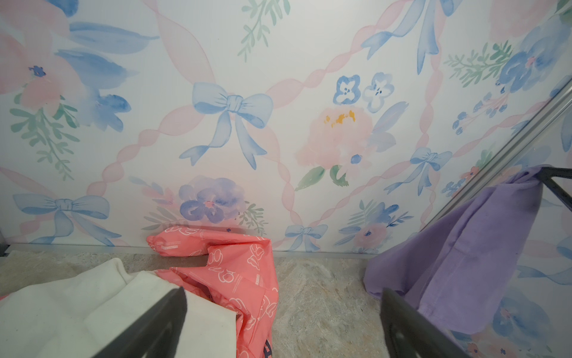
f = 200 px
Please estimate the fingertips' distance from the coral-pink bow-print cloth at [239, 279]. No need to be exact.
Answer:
315 millimeters
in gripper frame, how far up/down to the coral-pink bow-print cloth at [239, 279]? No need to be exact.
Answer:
231 millimeters down
